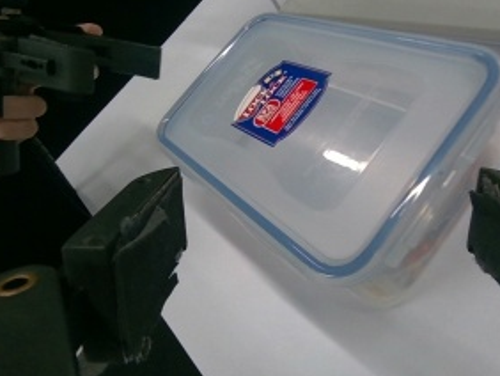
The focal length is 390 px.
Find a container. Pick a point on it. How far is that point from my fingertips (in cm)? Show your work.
Where the fingertips would meet: pixel (324, 190), depth ≈ 11.2 cm
Container: pixel (328, 126), depth ≈ 18.5 cm
Ahead = object depth - fingertip depth = 18.5 - 11.2 = 7.3 cm
Right of the fingertips ≈ 0.8 cm
Down from the fingertips ≈ -2.6 cm
Distance = √(ahead² + right² + down²) = √(7.3² + 0.8² + (-2.6)²) = 7.8 cm
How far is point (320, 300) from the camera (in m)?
0.22
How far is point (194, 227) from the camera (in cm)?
29.7
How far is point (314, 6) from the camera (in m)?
0.36
